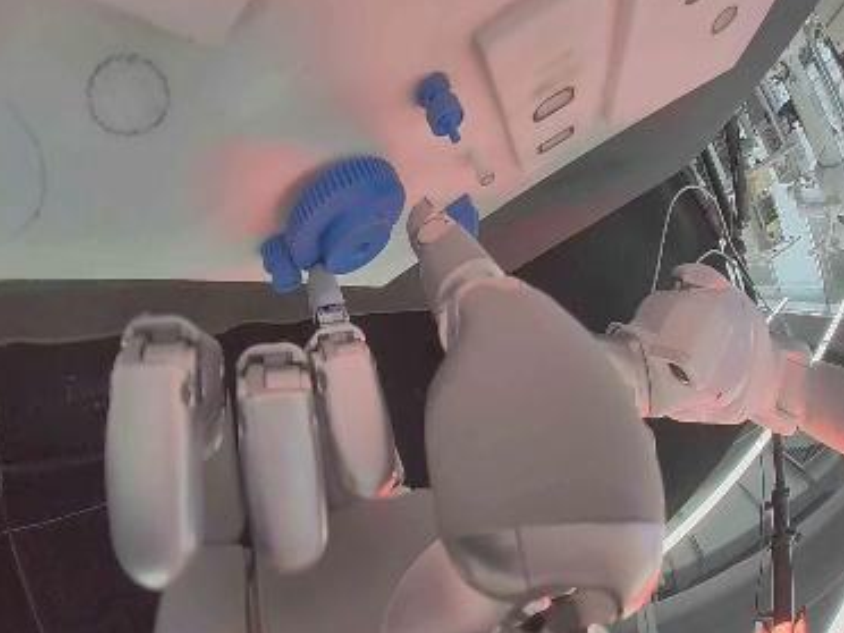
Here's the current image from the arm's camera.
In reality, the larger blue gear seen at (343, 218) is 4.5 centimeters wide.
